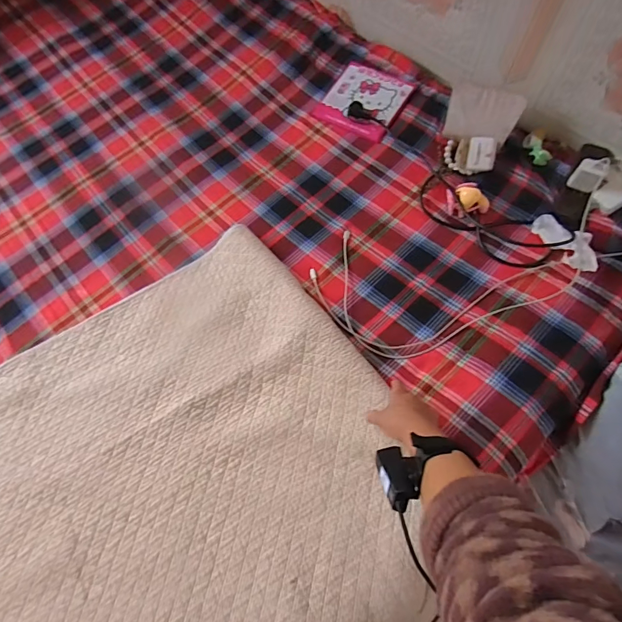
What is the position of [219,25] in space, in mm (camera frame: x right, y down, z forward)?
(-242, -752, 1066)

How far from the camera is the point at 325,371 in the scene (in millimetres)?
687

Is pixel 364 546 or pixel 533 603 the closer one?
pixel 533 603

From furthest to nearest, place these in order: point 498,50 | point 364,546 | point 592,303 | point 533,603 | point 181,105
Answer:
point 181,105
point 498,50
point 592,303
point 364,546
point 533,603

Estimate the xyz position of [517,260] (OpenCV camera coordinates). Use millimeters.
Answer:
(391, -95, 767)

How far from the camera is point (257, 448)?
666 mm

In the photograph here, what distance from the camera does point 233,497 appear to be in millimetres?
642

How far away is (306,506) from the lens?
628 mm

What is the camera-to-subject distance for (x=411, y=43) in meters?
0.942

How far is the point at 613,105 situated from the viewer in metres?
0.740

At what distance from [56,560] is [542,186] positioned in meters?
1.067

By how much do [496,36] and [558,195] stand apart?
1.116ft

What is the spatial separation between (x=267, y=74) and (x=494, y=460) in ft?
3.222

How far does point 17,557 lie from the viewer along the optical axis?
0.614 metres

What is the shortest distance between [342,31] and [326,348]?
2.749 ft

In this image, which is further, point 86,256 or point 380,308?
point 86,256

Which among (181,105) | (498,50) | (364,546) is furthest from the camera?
(181,105)

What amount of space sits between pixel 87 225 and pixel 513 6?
3.083 feet

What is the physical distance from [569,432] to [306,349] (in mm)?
467

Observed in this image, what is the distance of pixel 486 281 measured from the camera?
75.6cm

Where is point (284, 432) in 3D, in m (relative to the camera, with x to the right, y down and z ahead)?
(-0.044, 0.201, 0.670)

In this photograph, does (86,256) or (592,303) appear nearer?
(592,303)

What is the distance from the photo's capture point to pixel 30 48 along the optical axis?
106.7 centimetres
